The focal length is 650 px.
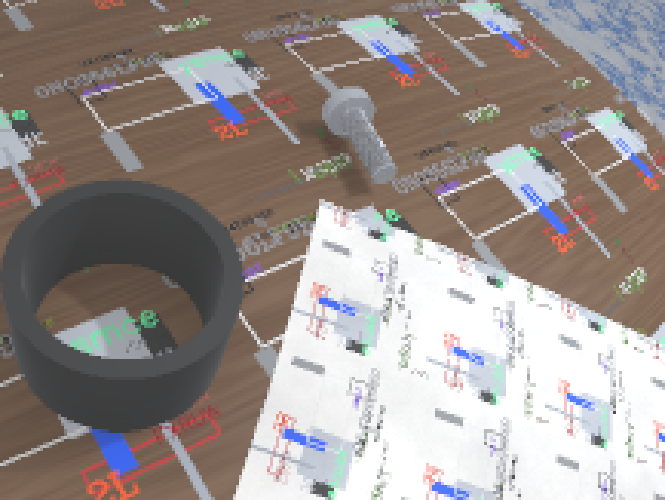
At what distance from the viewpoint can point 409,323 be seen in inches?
12.46

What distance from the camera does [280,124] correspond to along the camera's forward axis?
37.9cm

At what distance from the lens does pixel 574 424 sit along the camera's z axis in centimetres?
31.5

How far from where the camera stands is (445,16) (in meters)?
0.536

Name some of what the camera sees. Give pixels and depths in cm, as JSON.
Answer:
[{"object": "bolt", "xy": [353, 121], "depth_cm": 36.8}]

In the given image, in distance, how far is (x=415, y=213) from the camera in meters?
0.366

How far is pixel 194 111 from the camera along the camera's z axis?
0.365 meters

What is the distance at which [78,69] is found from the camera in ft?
1.192

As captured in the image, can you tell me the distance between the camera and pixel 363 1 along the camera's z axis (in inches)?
20.06
